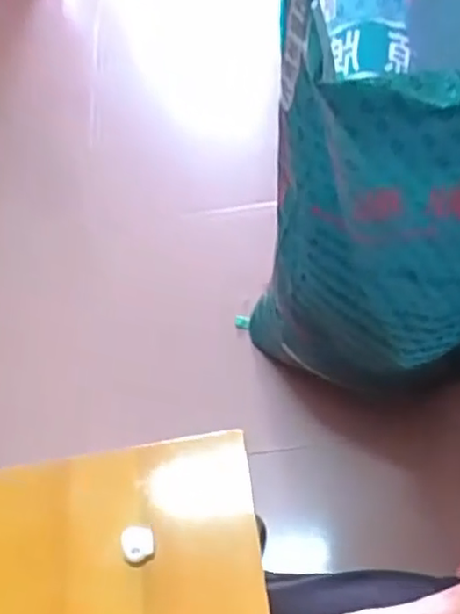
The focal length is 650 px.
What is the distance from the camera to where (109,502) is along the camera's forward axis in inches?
16.28

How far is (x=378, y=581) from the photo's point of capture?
447 mm

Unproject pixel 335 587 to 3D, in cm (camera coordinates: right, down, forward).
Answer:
(7.8, 20.5, 44.1)

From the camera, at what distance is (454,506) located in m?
0.94

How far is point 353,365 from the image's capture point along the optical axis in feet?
3.10

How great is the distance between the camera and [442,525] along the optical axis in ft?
3.06

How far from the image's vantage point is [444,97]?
0.59m

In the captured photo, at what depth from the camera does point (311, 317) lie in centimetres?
92.0

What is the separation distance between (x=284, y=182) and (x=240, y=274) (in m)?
0.87

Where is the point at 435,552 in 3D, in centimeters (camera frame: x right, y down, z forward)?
(32.0, 37.9, 92.8)

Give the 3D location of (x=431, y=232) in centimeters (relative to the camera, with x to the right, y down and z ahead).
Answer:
(21.0, -6.9, 69.3)

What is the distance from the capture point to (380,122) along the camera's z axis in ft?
1.97

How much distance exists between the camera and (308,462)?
0.99m
